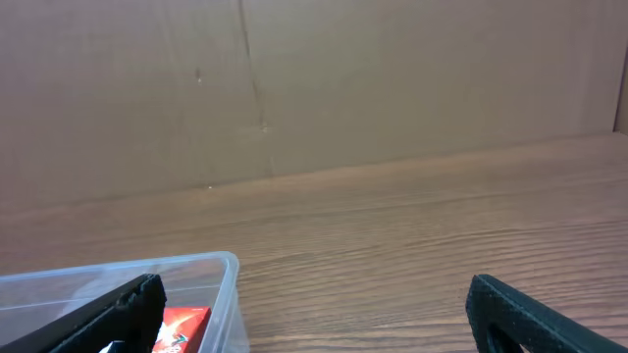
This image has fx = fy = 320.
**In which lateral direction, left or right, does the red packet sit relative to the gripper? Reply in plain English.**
It's left for the red packet.

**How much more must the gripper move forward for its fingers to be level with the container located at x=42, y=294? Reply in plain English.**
It's 0.150 meters.

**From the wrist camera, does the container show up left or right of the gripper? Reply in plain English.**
It's left for the container.

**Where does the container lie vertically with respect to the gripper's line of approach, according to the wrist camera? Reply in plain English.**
Moving 0.155 meters down aligns it.

